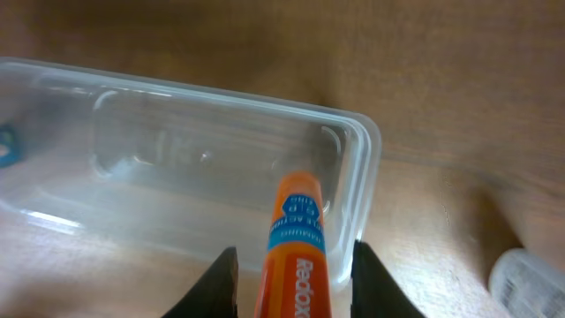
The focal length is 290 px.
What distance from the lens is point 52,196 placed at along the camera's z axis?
1.176ft

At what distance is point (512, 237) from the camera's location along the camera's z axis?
288mm

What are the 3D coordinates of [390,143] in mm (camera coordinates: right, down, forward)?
(113, -15, 292)

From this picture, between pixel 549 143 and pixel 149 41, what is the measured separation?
1.374ft

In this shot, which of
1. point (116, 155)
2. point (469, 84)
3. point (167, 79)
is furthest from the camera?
point (116, 155)

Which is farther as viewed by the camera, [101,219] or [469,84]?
[101,219]

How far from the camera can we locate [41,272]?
0.378 m

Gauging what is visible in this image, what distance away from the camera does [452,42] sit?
271mm

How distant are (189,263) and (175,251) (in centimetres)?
2.3

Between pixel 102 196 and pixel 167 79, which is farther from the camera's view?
pixel 102 196

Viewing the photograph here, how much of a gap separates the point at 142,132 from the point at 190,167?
0.069 metres

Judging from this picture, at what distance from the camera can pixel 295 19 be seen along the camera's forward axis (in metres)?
0.288

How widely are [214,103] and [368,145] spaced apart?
0.169 m

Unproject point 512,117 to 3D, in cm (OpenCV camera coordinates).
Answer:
(22.4, -3.9, 27.3)

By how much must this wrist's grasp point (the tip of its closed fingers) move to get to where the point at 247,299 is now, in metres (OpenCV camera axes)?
(-0.039, 0.135, 0.247)

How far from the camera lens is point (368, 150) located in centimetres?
29.6

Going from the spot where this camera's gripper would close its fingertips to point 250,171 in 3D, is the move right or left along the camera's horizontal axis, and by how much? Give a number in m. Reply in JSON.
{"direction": "left", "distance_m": 0.033}

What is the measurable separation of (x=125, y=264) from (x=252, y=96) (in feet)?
0.866

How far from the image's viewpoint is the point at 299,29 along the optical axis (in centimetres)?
28.9

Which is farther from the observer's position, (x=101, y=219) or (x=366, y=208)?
(x=101, y=219)

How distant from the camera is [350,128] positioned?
0.968ft

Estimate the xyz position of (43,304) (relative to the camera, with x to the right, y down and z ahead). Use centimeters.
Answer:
(-32.0, 19.9, 38.5)

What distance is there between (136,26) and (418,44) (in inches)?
11.66

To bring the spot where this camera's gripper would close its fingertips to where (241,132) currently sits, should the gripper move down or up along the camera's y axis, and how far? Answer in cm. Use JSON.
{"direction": "up", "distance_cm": 6.3}

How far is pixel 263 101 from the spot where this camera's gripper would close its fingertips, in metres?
0.230

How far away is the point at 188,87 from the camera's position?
313mm

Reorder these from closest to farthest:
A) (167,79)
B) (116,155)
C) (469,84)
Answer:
1. (469,84)
2. (167,79)
3. (116,155)
